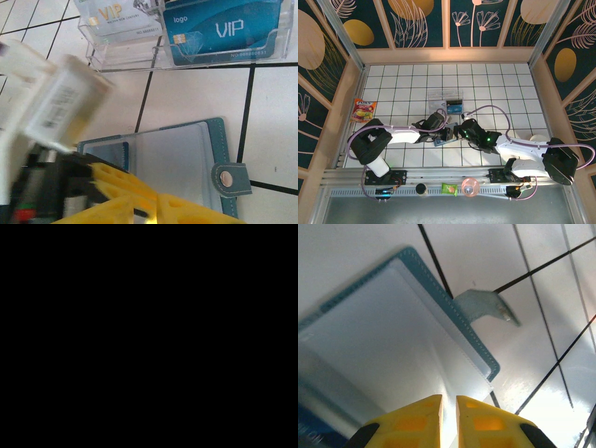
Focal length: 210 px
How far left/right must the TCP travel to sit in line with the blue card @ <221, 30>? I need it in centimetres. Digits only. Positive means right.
6.6
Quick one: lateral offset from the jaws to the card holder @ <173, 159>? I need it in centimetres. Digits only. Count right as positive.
2.7
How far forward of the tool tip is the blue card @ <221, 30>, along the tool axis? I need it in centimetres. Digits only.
12.4
